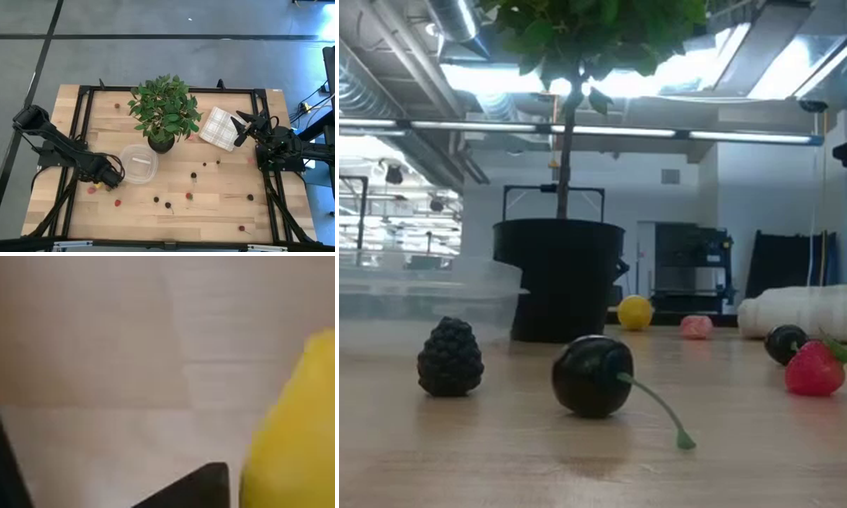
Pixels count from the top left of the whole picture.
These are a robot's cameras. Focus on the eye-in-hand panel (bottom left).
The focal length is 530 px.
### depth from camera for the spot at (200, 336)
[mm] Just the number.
126

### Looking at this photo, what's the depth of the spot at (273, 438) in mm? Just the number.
97

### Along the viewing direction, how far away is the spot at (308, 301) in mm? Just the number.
111

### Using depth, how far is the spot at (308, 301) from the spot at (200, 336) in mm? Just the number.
28

